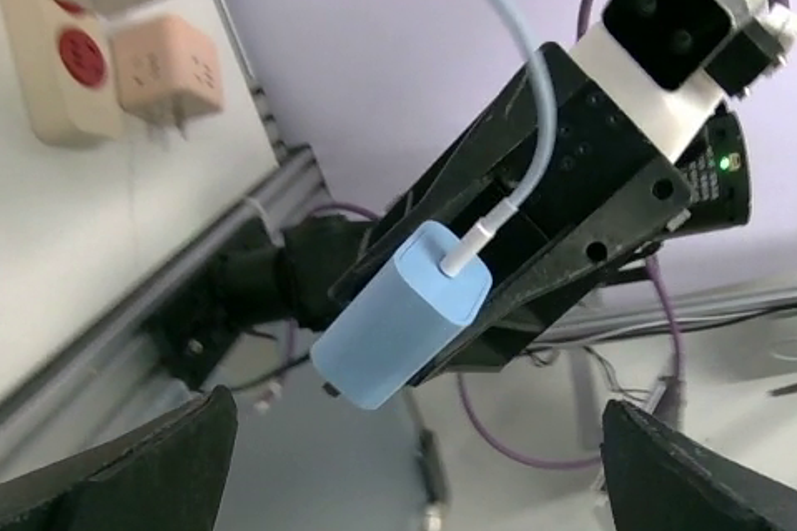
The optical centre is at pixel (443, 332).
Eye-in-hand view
<question>Along the camera axes (x right, y down, z forward), how far is the cream power strip from the camera in each direction? Give signed values in cm.</question>
<answer>-23.0, -17.3, 38.6</answer>
<question>how far away is the plug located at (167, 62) from the gripper's fingertips in x, y and z? use cm and camera axes x right, y down, z forward, measuring from the fingertips.</question>
<answer>-19.0, -20.9, 30.8</answer>
